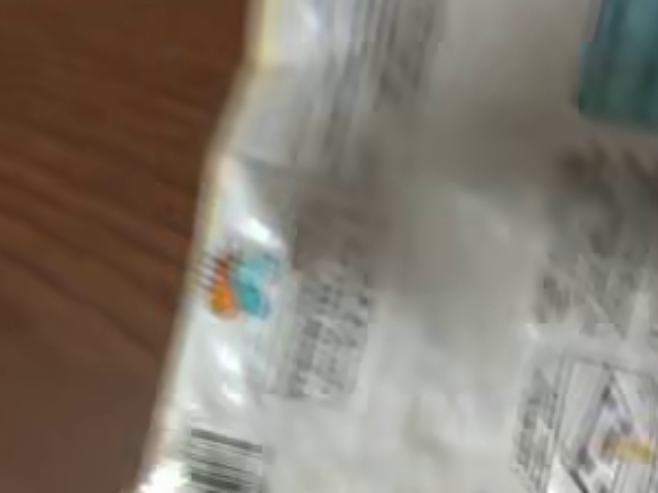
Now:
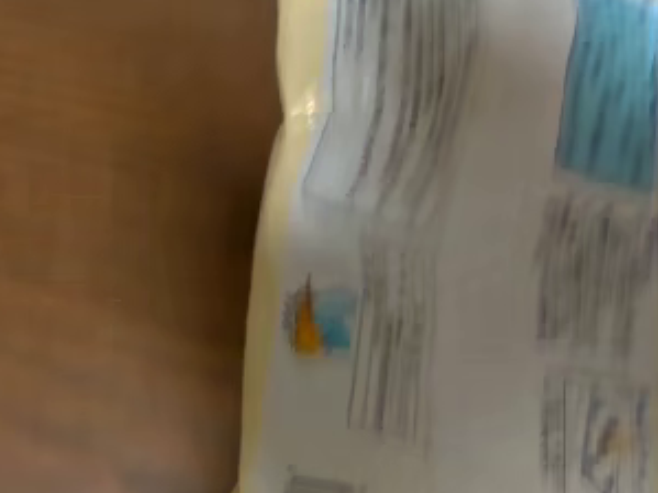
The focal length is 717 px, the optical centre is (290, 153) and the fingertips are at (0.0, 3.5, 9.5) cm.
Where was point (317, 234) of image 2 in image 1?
[246, 201]
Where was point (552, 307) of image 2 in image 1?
[557, 282]
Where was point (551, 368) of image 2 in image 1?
[547, 352]
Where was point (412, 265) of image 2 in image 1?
[361, 232]
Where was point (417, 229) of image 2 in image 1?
[368, 195]
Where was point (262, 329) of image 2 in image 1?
[184, 291]
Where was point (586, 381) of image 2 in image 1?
[598, 372]
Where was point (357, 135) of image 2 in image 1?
[303, 92]
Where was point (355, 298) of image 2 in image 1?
[279, 266]
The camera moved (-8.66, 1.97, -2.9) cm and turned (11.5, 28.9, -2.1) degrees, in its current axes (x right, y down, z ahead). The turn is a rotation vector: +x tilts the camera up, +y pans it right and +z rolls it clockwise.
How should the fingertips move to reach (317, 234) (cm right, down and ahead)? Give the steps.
Match in image 1: (246, 201)
Lens distortion: small
Without the rotation = (246, 201) rotated by (-11.5, -28.9, 2.1) degrees = (-183, 367)
Parallax in x = -183 - 317 = -500 px
Pixels from centre = -183 - 290 = -473 px
Depth = (focal length * move right - pixels from centre * move ahead) / parallax = (717 * (-8.66) - (-473) * (-2.9)) / (-500) = (-6209.22 - 1371.7) / (-500) = -7580.92 / (-500) = 15.2 cm
Right of the camera = (x - centre x) * depth / focal length = (317 - 290) * 15.2 / 717 = 0.6 cm
Down from the camera = (y - centre y) * depth / focal length = (234 - 153) * 15.2 / 717 = 1.7 cm
Offset = (right, down, depth) - fingertips = (0.6, 1.7, 15.2) - (0.0, 3.5, 9.5) = (0.6, -1.8, 5.7) cm
If I closed now, would that point be between the fingertips? no
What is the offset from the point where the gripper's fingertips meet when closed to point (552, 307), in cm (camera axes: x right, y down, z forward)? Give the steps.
Match in image 1: (557, 282)
Lens distortion: small
Without the rotation = (557, 282) rotated by (-11.5, -28.9, 2.1) degrees = (179, 433)
Parallax in x = 179 - 552 = -373 px
Pixels from centre = 179 - 290 = -111 px
Depth = (focal length * move right - pixels from centre * move ahead) / parallax = (717 * (-8.66) - (-111) * (-2.9)) / (-373) = (-6209.22 - 321.9) / (-373) = -6531.12 / (-373) = 17.5 cm
Right of the camera = (x - centre x) * depth / focal length = (552 - 290) * 17.5 / 717 = 6.4 cm
Down from the camera = (y - centre y) * depth / focal length = (307 - 153) * 17.5 / 717 = 3.8 cm
Offset = (right, down, depth) - fingertips = (6.4, 3.8, 17.5) - (0.0, 3.5, 9.5) = (6.4, 0.3, 8.0) cm
If I closed now, would that point be between the fingertips? no
